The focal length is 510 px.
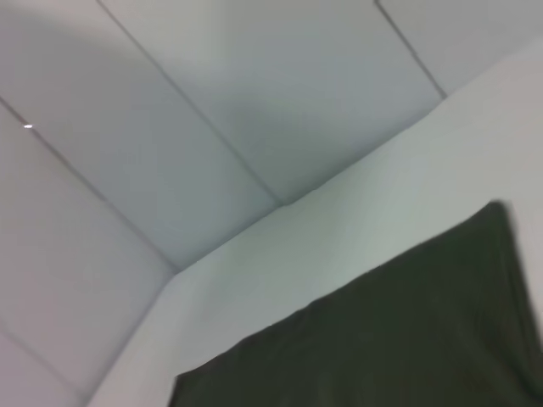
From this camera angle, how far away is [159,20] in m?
0.94

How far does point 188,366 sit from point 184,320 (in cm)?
19.4

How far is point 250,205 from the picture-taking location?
3.689 ft

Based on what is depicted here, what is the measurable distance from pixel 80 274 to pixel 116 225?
158 mm

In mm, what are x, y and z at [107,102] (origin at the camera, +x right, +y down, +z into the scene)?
(-351, -216, 1074)

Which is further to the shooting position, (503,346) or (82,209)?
(82,209)

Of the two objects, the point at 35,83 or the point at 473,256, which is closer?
the point at 473,256

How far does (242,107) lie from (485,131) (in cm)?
46.6

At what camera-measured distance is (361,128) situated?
37.25 inches

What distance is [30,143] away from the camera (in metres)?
1.16

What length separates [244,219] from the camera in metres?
1.15

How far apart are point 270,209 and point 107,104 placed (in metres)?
0.40

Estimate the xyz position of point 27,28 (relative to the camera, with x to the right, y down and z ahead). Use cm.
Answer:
(-49.0, -35.1, 102.3)

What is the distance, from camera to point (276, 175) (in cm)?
105.9

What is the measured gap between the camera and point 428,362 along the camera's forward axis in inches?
17.51

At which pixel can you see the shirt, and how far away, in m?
[382,339], 0.512 m

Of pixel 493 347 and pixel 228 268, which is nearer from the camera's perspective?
pixel 493 347

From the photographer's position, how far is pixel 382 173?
0.84 meters
